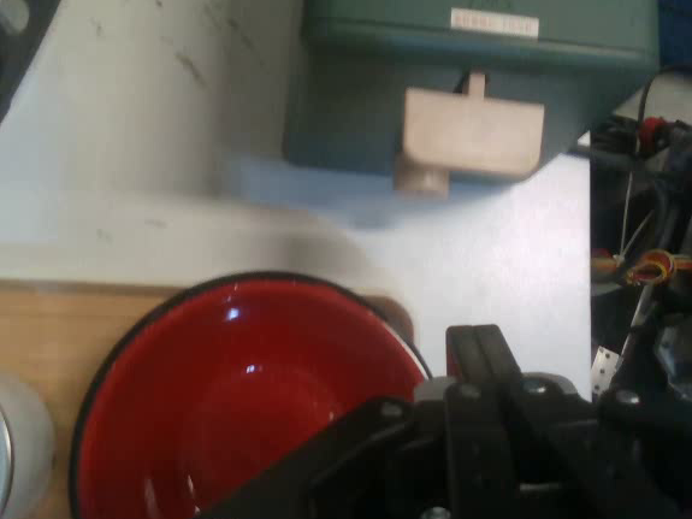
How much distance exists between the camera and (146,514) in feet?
1.06

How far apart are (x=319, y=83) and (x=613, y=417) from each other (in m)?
0.18

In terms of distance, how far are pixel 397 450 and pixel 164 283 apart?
26.6cm

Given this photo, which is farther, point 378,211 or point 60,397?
point 378,211

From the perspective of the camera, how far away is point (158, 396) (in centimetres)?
32.9

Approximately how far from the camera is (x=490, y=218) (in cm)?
40.4

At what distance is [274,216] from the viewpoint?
38.7 centimetres

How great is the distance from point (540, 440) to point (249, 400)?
25.2 centimetres

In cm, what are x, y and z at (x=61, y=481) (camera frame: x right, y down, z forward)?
(-13.4, 10.4, 34.8)

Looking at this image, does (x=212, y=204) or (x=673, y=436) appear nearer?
(x=673, y=436)

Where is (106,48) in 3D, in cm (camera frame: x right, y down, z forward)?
(-12.8, -11.3, 39.0)

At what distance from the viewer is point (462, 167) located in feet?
0.83

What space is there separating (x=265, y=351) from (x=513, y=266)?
14.6 centimetres

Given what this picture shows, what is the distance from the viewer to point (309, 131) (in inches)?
12.94

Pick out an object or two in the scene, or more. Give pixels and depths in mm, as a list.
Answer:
- dark green toaster [479,57]: 249 mm

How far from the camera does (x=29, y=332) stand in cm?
35.9

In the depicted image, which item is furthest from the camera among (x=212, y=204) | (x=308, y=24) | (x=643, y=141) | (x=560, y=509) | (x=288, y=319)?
(x=643, y=141)

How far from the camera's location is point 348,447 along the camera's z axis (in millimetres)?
124
